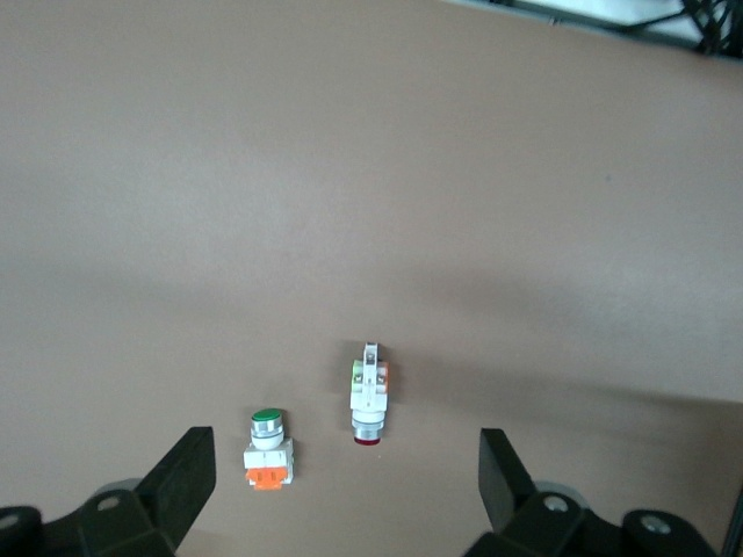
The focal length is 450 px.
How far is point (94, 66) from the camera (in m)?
0.391
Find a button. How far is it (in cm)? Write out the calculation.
Location: (368, 393)
Endpoints: (369, 342), (369, 443)
Size in pixels = 443 - 342 = 101 px
True size ~ 8.6 cm
Distance = focal length * true size / size in pixels = 450 * 8.6 / 101 = 38.3 cm
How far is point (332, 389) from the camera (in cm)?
40.9
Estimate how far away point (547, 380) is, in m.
0.404
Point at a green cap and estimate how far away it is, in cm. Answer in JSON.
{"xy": [268, 454], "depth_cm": 38.7}
